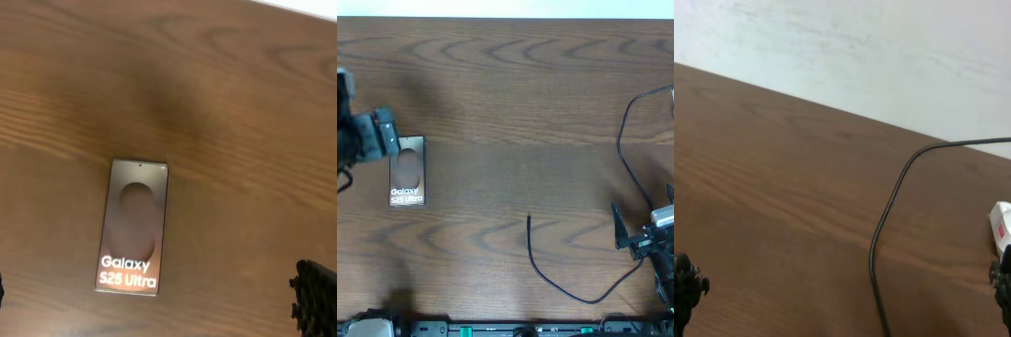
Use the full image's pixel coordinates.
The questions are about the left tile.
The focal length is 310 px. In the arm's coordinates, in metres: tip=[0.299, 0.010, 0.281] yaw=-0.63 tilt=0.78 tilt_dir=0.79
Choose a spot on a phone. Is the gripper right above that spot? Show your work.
Phone: at (136, 225)
Where the gripper would land: (117, 269)
Gap right in the image ≈ 0.022 m
Gap up in the image ≈ 0.053 m
Image right, in the arm's axes = (cos(yaw), sin(yaw)) = (cos(-0.63), sin(-0.63)) = (0.808, -0.589)
Image up, in the arm's axes = (-sin(yaw), cos(yaw)) = (0.589, 0.808)
Move = gap right * image right + gap up * image up = 0.022 * (0.808, -0.589) + 0.053 * (0.589, 0.808) = (0.049, 0.030) m
Goal = tip + move = (0.299, 0.010) + (0.049, 0.030) = (0.348, 0.040) m
Length of the move = sqrt(0.049^2 + 0.030^2) = 0.057 m
Lined up (within 0.02 m)? 0.057 >= 0.02, so no
